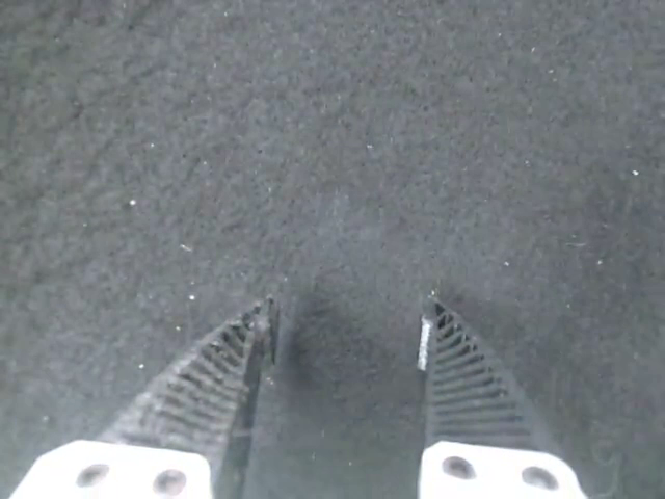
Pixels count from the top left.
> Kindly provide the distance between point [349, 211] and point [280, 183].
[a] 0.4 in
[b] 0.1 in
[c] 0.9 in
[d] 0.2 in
c
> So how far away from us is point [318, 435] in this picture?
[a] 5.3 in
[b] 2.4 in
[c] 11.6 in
a
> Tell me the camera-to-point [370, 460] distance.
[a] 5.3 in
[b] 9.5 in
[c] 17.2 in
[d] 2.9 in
a
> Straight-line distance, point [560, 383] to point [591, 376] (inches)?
0.4 in
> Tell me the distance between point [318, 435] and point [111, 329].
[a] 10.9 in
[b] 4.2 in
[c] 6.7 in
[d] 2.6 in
d
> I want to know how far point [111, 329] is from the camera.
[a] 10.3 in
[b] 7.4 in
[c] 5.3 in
c
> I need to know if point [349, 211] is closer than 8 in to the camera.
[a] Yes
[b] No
a
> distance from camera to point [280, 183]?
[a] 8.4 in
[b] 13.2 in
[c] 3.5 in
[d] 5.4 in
d
